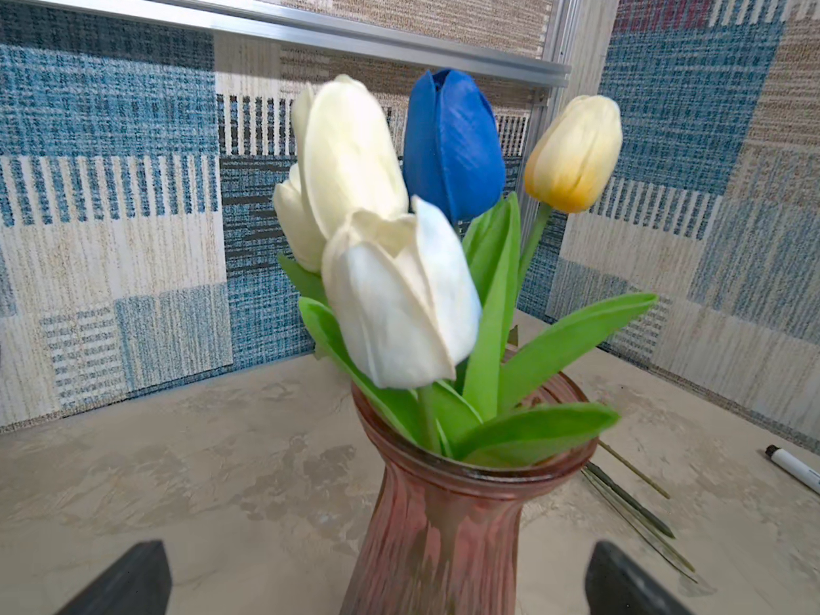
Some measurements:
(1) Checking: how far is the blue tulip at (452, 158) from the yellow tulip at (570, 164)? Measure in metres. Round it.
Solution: 0.07 metres.
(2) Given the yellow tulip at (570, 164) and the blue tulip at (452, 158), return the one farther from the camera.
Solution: The yellow tulip.
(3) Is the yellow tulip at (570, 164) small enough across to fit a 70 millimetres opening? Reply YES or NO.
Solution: YES.
